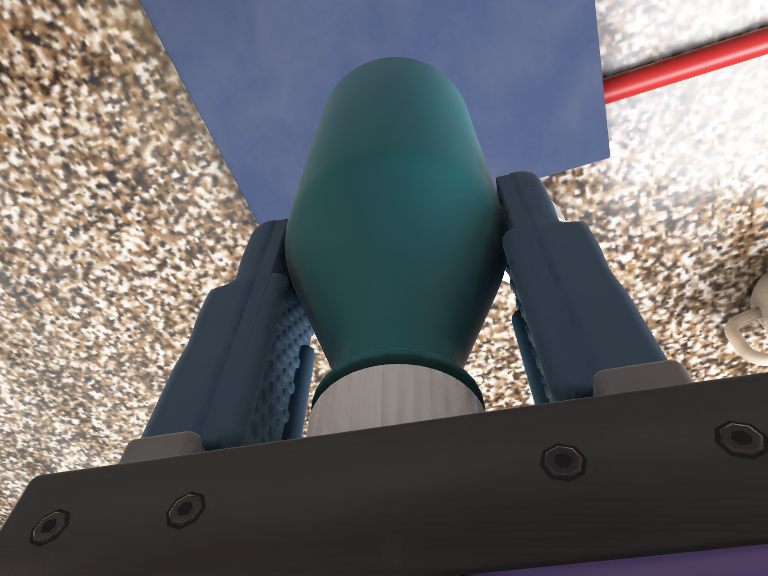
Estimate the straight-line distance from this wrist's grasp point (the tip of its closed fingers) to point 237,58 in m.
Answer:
0.274

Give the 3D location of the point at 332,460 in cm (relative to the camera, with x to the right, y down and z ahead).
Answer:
(-0.6, 2.1, 6.6)

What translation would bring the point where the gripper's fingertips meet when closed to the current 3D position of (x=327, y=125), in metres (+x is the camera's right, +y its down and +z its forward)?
(-0.021, -0.034, 0.005)

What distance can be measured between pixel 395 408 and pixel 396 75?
0.125 meters

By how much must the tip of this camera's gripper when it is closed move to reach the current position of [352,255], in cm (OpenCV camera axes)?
(-1.1, 0.6, -4.4)

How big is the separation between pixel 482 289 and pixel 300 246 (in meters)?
0.041

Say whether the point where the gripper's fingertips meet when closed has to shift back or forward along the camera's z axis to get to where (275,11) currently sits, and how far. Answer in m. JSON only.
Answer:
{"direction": "forward", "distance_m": 0.197}

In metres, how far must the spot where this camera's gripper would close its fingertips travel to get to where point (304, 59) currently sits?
0.261

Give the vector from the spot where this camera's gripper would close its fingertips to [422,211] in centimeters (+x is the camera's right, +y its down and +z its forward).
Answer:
(0.3, -0.3, -4.0)

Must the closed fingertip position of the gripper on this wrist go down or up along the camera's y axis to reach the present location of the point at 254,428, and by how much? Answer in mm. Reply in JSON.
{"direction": "down", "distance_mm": 38}

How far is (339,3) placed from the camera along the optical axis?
0.347 m

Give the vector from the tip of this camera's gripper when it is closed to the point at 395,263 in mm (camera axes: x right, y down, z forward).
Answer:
(-2, 8, -48)

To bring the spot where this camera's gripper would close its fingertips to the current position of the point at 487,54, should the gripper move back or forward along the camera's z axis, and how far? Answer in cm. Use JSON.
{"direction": "forward", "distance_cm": 21.2}

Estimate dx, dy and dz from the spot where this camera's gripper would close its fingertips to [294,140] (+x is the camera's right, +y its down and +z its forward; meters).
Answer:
(-0.069, -0.093, 0.247)

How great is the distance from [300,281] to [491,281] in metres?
0.042

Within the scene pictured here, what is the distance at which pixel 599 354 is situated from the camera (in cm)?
8.3

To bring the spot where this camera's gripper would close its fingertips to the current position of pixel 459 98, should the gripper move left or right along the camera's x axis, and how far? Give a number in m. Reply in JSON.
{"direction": "right", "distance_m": 0.021}

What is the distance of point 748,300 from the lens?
52.2cm

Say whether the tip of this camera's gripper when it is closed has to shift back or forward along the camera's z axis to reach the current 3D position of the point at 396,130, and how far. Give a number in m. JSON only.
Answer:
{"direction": "back", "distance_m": 0.021}

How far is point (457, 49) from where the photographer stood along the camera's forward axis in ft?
1.191
